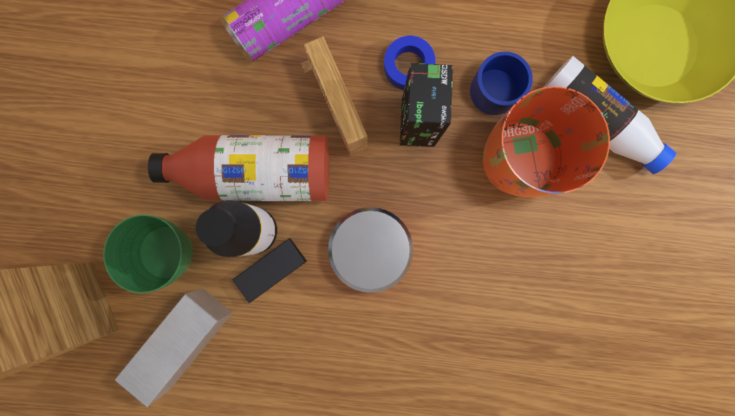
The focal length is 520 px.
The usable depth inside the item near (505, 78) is 1.7 inches.
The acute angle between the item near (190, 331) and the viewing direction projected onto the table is 40 deg.
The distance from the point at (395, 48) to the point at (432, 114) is 5.3 inches.
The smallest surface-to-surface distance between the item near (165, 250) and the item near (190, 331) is 0.7 inches.
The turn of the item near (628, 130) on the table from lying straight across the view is 41 deg.
